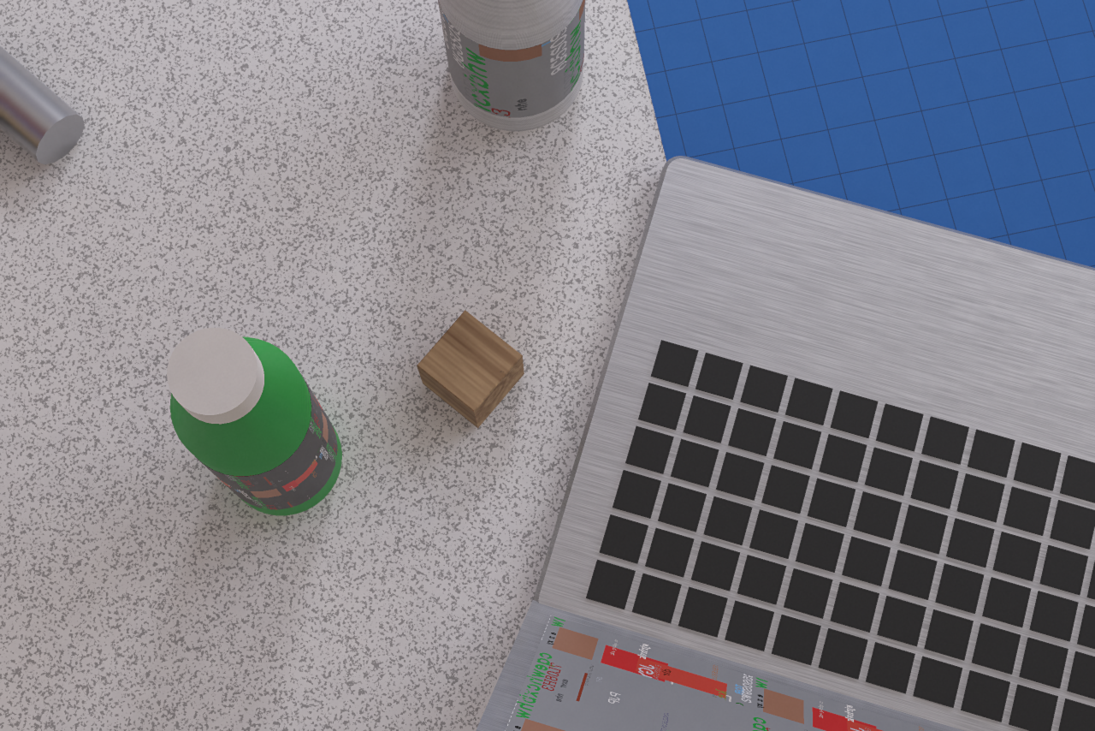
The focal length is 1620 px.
[INFO] camera-nearest of the block @ (471,369) and the bottle @ (252,421): the bottle
[INFO] the spot at pixel (590,356)-the spot at pixel (678,721) closer to camera: the spot at pixel (678,721)
[INFO] the spot at pixel (1043,298) camera distance: 67.3 centimeters
[INFO] viewer distance to the spot at pixel (400,697): 64.6 centimeters
[INFO] the spot at pixel (601,403) camera distance: 66.4 centimeters
[INFO] the spot at pixel (727,375) distance to camera: 66.5 centimeters
